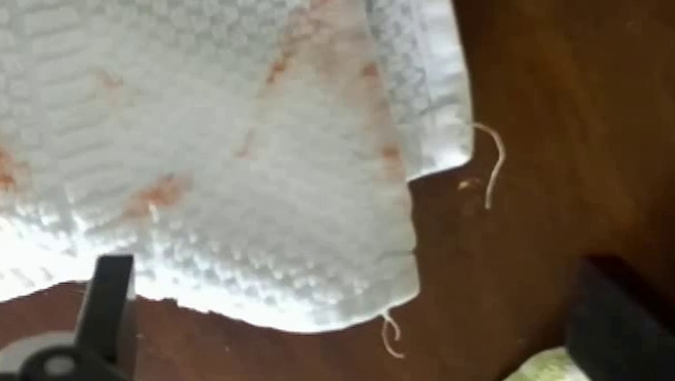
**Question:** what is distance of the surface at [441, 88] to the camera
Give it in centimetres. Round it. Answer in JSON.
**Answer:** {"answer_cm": 19}

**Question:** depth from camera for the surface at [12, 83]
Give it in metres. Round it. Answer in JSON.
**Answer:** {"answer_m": 0.17}

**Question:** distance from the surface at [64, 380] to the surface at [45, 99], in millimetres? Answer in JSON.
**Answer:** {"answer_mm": 85}

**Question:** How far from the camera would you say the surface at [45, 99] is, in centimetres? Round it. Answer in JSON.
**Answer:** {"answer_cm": 17}

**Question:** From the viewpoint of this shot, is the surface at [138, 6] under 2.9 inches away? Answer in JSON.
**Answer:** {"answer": false}

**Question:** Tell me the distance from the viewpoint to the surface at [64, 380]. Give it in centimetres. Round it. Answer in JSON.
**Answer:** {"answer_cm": 11}

